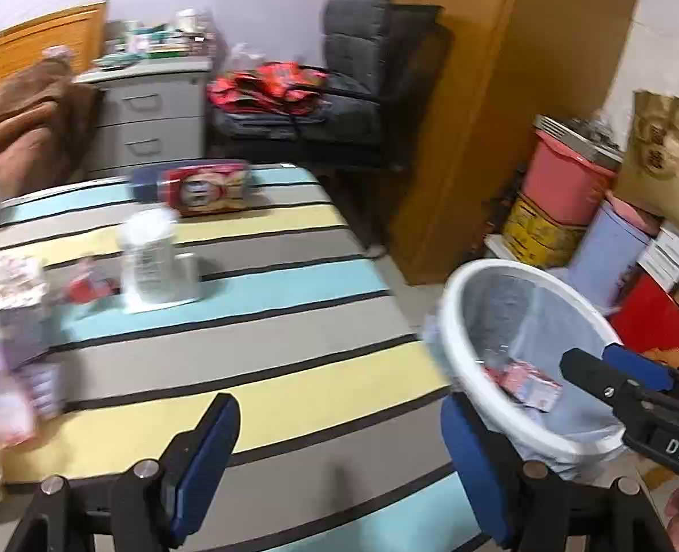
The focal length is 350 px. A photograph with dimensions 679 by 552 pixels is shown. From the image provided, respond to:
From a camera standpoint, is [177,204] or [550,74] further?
[550,74]

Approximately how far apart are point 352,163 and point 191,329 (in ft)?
2.392

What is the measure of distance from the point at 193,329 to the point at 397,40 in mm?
803

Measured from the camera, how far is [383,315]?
280mm

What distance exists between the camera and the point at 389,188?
1.113 metres

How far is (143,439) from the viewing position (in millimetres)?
162

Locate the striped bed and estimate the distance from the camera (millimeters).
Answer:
(287, 371), 221 millimeters

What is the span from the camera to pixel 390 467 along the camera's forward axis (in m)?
0.182

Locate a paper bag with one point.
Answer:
(675,159)

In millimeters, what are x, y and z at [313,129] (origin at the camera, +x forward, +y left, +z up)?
(808, 63, 360)

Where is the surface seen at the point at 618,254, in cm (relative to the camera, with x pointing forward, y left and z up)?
(69.6, -71.7, 7.5)

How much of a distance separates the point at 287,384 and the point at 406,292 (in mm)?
914

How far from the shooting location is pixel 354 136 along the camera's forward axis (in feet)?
2.799

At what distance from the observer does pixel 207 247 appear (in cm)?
30.2

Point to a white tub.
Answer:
(153, 256)

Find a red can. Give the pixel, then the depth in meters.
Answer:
[207, 191], 0.313 meters

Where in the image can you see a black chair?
(344, 85)

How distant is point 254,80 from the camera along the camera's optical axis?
0.693 m

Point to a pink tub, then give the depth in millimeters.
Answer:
(567, 182), 751 millimeters

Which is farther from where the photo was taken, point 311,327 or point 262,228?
point 262,228

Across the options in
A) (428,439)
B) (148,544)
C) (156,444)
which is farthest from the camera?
(428,439)

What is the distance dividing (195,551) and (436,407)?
17.5cm

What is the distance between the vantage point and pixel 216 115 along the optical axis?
815mm
